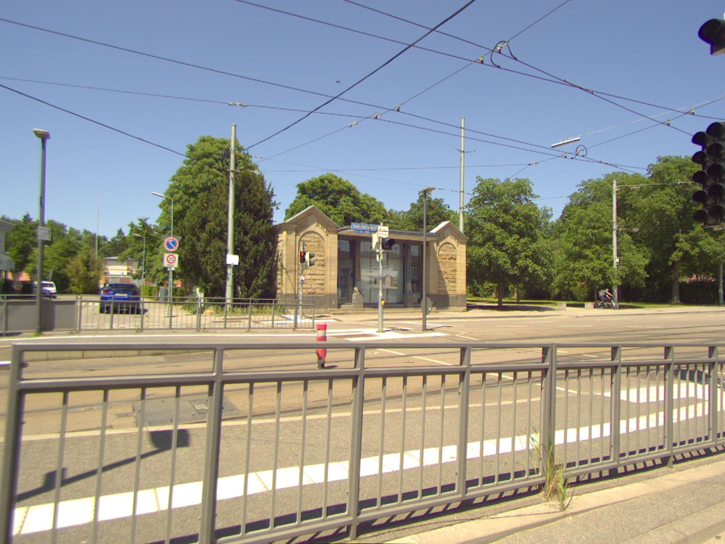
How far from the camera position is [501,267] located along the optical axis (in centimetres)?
3205

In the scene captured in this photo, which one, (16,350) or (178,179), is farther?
(178,179)

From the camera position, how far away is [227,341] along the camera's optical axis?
34.1 ft

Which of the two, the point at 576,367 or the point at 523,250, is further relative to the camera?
the point at 523,250

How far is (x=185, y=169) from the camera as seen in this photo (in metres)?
37.2

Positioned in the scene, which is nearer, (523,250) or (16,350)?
(16,350)

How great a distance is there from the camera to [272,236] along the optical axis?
78.5ft

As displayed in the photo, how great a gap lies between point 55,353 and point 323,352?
5.20 metres

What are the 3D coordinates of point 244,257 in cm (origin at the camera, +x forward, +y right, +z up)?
(2228, -586, 71)

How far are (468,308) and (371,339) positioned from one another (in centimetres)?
1686

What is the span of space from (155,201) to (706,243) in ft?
163

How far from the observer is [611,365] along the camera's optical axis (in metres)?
8.37

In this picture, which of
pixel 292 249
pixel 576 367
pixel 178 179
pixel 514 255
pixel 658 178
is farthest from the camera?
pixel 658 178

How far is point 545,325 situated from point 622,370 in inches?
352

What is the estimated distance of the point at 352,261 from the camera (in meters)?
24.8

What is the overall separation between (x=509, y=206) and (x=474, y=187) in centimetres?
334

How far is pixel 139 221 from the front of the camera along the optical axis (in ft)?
186

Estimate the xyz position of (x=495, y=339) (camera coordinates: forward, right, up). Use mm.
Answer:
(12096, 3597, -1772)

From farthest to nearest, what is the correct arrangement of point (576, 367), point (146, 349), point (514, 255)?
point (514, 255) → point (146, 349) → point (576, 367)

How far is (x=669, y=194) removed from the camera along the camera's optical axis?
41.1 meters

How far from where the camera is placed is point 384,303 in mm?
25553

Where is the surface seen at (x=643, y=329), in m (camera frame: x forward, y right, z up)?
(15.44, 9.75, -1.92)

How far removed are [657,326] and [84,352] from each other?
18483 mm
